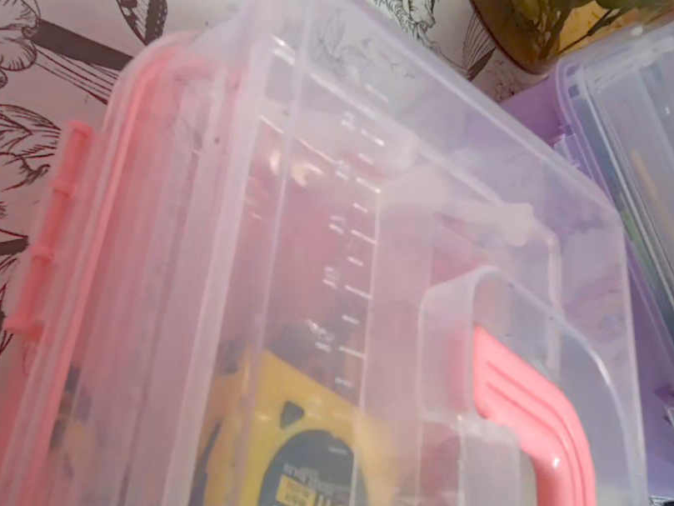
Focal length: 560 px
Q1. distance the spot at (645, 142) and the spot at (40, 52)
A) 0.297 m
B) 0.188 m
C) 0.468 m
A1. A

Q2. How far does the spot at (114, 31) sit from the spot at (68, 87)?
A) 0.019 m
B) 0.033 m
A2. B

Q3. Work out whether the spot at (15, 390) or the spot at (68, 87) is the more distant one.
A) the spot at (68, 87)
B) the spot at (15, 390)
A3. A

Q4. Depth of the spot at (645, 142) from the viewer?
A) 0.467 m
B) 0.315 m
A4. B

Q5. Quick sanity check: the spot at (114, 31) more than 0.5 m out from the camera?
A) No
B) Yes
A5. A

